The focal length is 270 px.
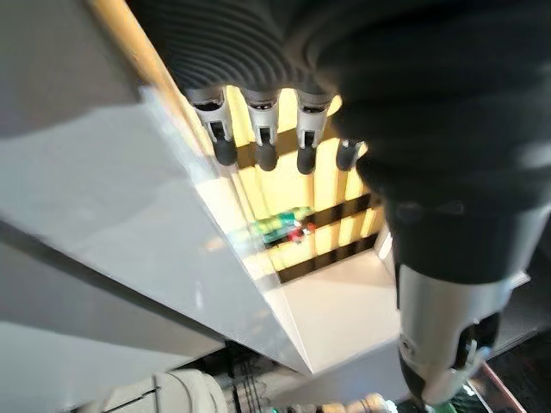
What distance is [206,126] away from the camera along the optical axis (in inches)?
4.95

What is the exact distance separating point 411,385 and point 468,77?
0.112 m

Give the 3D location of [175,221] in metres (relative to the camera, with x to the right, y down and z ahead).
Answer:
(-0.055, 0.000, 0.140)

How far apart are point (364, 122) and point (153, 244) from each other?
0.126 metres

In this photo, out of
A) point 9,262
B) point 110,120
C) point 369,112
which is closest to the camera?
point 369,112

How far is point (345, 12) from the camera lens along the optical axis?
0.161ft

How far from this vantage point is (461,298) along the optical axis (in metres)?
0.073

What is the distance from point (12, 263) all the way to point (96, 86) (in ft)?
0.356

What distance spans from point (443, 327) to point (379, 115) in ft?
0.212

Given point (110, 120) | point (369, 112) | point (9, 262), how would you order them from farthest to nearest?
point (9, 262), point (110, 120), point (369, 112)

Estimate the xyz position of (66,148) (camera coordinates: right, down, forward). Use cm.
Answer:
(-7.4, -2.5, 9.3)

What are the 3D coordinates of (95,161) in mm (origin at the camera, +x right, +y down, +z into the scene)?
(-69, -22, 100)

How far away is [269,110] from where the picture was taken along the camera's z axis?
0.136 m

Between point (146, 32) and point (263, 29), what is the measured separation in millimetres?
33

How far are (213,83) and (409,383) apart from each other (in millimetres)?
136

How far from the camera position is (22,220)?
0.104m

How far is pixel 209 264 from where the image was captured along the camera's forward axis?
7.08 inches

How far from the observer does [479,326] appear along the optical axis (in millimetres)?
77

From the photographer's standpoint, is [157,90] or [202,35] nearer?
[202,35]

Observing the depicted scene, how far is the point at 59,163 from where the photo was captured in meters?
0.095

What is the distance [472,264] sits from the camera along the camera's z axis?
2.62 inches

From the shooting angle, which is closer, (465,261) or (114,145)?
(465,261)

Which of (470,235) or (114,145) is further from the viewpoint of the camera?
(114,145)
